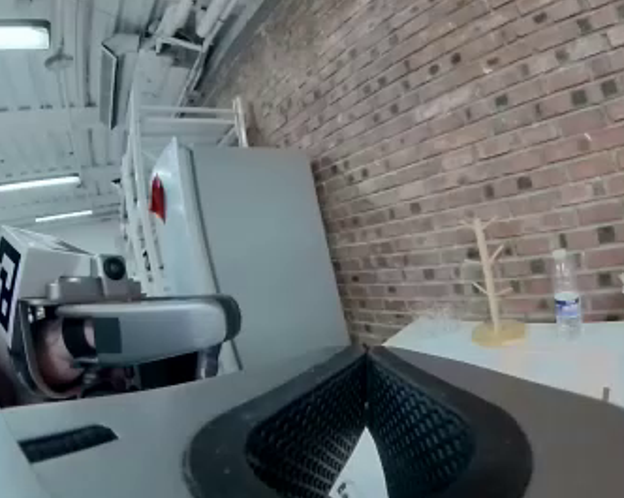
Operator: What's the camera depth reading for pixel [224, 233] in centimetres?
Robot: 93.0 cm from the camera.
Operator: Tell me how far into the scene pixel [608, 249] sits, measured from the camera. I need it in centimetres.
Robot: Close to 47.3 cm.
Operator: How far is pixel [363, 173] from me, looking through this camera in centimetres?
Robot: 104.6 cm or so.
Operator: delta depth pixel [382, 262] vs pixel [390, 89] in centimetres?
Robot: 21.9 cm, approximately.
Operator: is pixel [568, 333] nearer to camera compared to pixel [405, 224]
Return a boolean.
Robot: true
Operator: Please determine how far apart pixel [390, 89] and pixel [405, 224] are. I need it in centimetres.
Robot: About 48.9 cm, straight-line.
